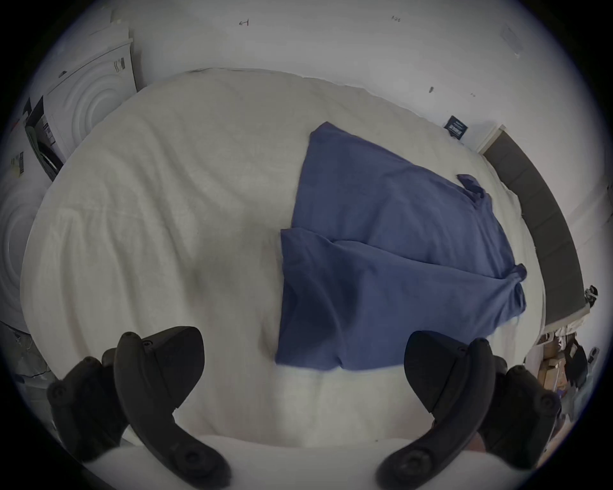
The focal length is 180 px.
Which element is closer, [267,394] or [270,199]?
[267,394]

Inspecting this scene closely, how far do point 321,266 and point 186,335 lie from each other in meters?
0.138

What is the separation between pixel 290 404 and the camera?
121mm

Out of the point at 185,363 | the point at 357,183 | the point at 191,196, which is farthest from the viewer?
the point at 357,183

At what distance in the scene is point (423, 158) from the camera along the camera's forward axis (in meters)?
0.361

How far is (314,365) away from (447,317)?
0.195 meters

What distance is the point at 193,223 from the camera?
173mm

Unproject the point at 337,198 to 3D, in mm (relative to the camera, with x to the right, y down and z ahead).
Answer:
(40, -61, 226)

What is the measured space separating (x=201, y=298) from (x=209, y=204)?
4.17 inches

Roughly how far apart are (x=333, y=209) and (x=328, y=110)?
1.042ft

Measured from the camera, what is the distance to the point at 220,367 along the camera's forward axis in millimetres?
124

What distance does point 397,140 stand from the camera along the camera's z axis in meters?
0.368

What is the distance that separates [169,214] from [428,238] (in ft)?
1.168

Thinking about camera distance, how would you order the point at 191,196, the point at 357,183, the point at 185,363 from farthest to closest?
the point at 357,183 > the point at 191,196 > the point at 185,363

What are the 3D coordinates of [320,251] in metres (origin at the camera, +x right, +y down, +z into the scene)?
(0.014, 0.006, 0.187)

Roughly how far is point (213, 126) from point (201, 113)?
0.081m

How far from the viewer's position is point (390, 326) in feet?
0.562

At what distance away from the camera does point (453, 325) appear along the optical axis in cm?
18.5

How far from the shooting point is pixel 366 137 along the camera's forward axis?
0.331 meters

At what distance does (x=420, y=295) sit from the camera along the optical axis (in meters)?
0.193

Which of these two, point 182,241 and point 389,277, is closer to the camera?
point 182,241

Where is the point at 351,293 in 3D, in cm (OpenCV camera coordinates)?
(4.4, 4.8, 17.4)

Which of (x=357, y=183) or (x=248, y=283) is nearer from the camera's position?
(x=248, y=283)
